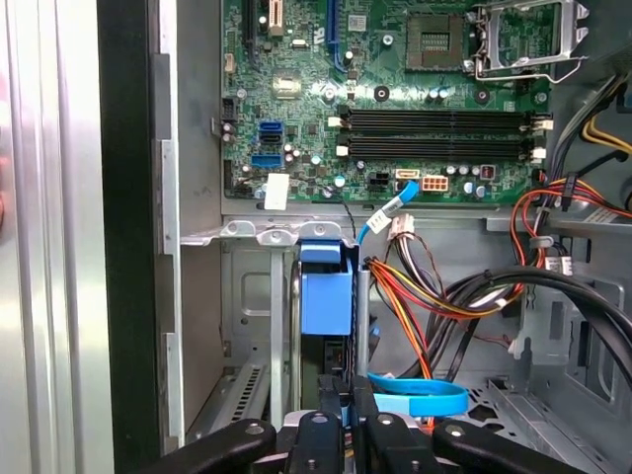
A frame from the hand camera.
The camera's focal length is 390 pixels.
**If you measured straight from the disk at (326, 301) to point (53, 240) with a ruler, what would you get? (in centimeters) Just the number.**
27.7

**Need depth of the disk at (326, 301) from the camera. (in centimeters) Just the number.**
16.5

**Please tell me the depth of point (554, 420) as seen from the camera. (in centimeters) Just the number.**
27.5

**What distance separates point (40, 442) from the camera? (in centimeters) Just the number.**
33.9

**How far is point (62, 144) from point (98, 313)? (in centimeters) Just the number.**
14.4

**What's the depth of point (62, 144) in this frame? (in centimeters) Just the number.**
31.9

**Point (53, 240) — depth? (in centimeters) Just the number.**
32.5

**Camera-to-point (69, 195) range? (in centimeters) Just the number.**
32.2

